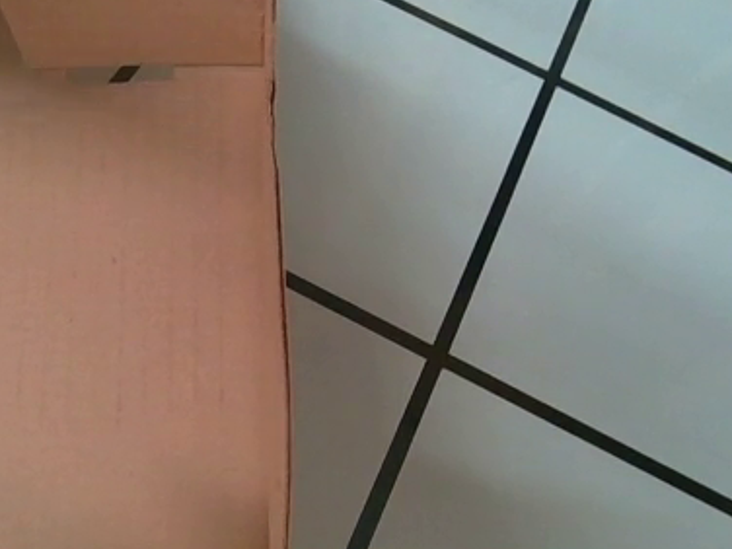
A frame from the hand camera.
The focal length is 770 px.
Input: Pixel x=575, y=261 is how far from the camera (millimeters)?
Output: ~202 mm
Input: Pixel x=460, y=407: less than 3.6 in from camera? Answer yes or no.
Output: no
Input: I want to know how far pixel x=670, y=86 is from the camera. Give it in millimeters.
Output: ~245 mm
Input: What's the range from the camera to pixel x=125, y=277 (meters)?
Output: ~0.132 m
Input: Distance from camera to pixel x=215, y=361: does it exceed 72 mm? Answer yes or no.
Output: yes
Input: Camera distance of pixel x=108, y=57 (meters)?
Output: ~0.146 m
